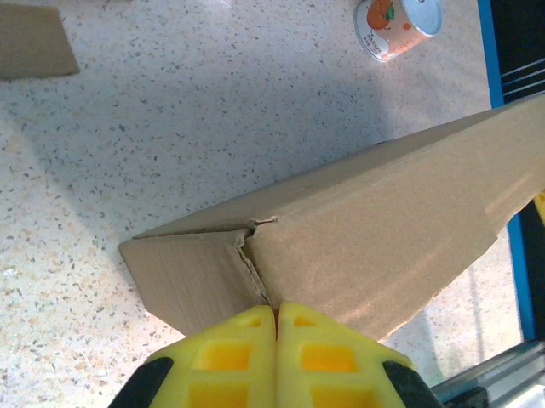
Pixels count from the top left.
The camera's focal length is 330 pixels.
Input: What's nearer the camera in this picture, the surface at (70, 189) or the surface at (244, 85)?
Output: surface at (70, 189)
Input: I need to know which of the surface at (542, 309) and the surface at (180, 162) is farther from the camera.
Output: surface at (542, 309)
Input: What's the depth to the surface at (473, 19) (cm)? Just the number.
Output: 56.1
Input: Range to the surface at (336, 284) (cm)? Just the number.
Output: 10.9
